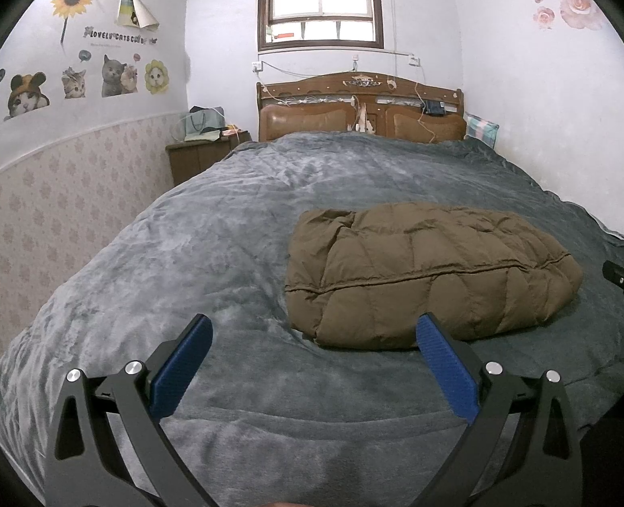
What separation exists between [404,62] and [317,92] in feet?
2.674

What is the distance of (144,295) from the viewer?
0.335 meters

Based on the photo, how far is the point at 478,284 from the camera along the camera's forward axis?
0.932 feet

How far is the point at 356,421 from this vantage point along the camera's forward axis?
203 millimetres

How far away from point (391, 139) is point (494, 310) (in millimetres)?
1602

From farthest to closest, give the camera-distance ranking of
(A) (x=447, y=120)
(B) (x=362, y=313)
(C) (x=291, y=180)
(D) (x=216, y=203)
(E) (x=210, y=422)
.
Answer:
(A) (x=447, y=120), (C) (x=291, y=180), (D) (x=216, y=203), (B) (x=362, y=313), (E) (x=210, y=422)

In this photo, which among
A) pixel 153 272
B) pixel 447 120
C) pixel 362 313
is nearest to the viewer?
pixel 362 313

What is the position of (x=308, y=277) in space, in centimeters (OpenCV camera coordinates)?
(-0.4, 3.1, 32.2)

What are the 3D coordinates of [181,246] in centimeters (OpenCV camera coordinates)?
(-27.3, -1.5, 47.0)

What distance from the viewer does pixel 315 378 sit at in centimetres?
24.8

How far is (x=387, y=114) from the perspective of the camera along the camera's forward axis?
1698 millimetres

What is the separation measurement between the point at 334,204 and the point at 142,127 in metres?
1.602

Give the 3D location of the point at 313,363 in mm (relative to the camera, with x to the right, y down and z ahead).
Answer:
(2, 126, 266)

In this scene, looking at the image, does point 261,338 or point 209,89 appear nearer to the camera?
point 261,338

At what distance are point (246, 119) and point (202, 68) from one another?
74.2cm

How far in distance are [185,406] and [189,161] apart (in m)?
1.933

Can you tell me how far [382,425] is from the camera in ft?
0.647

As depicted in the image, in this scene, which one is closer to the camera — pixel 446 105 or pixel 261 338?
pixel 261 338

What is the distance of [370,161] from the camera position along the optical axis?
1.249 meters

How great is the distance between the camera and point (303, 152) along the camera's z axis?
4.550 ft

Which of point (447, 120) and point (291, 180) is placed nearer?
point (291, 180)

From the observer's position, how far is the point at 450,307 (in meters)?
0.272

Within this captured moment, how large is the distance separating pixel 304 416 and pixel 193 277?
0.948 ft
